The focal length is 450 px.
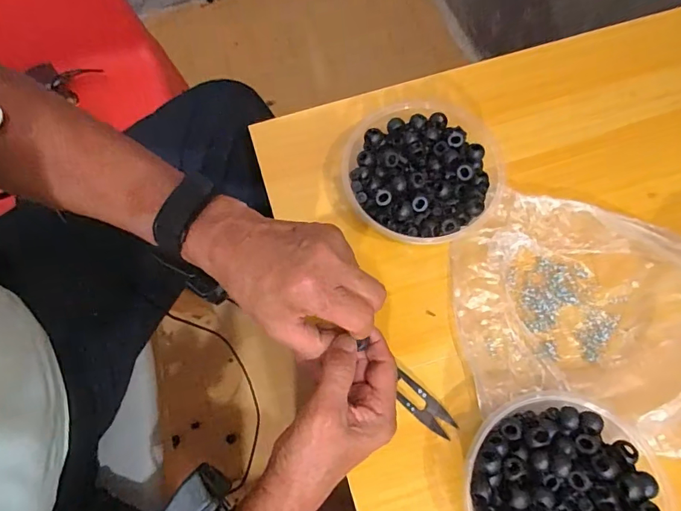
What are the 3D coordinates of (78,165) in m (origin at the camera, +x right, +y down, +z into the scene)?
(-0.190, -0.065, 0.329)

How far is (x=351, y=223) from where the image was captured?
45.9 cm

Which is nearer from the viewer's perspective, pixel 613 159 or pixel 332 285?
pixel 332 285

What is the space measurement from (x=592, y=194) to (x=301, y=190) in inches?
11.67

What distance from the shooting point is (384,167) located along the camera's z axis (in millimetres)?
432

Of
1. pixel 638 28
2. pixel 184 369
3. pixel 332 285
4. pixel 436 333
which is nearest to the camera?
pixel 332 285

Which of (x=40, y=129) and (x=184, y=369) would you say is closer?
(x=40, y=129)

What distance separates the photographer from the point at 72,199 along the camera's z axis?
0.345 m

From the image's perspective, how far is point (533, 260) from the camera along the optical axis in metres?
0.435

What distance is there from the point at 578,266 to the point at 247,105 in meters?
0.398

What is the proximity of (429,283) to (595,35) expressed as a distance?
1.181ft

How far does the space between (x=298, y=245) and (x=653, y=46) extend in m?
0.489

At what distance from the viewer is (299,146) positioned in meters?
0.489

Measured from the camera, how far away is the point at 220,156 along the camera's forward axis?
51.5 centimetres

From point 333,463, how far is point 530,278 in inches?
9.84

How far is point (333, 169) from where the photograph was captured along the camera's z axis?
0.482 meters

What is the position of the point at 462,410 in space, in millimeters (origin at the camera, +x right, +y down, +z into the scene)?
(106, 135, 394)

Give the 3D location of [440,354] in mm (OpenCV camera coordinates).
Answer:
(90, 89, 409)

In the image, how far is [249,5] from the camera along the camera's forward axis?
1242mm

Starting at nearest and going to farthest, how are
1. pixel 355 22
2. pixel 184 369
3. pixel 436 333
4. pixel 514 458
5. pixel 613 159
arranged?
pixel 514 458
pixel 436 333
pixel 613 159
pixel 184 369
pixel 355 22

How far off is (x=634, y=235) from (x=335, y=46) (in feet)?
3.266

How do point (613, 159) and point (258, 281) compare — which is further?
point (613, 159)

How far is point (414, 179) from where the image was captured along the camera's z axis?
41.9cm
